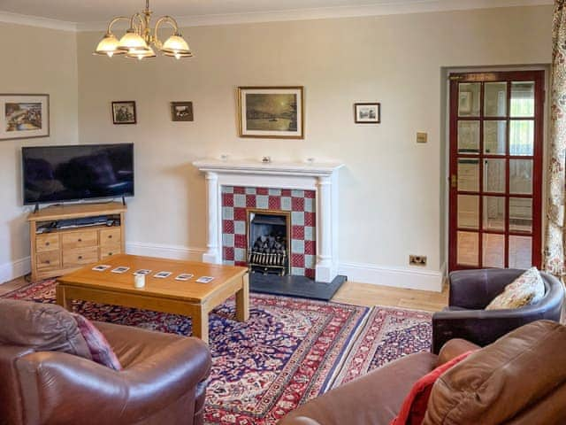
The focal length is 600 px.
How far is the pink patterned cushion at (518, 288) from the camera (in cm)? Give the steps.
Endpoints: (486, 310), (537, 269)
Physical span ~ 34.5 cm
Apparent span = sqrt((537 - 486)**2 + (310 - 269)**2) = 65 px
Distance from the camera = focal length * physical span / apparent span = 600 * 34.5 / 65 = 318.5 cm
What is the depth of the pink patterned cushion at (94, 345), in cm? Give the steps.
Endpoints: (78, 314), (111, 368)
Physical span ~ 26.6 cm
Apparent span = sqrt((111 - 78)**2 + (368 - 314)**2) = 63 px
Distance from the camera = focal length * physical span / apparent span = 600 * 26.6 / 63 = 253.3 cm
